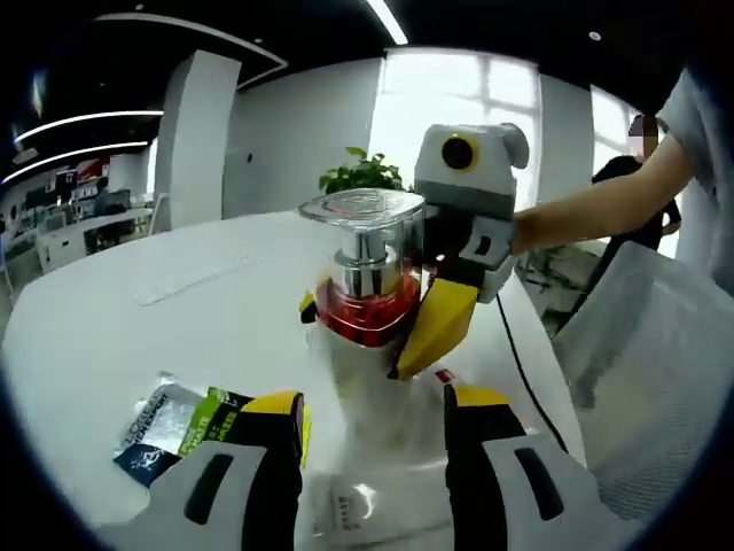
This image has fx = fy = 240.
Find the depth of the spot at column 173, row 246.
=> 0.543 m
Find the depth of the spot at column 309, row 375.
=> 0.210 m
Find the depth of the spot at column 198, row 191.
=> 2.145 m
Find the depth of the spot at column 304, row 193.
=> 2.713 m
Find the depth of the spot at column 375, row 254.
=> 0.074 m
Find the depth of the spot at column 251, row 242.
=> 0.631 m
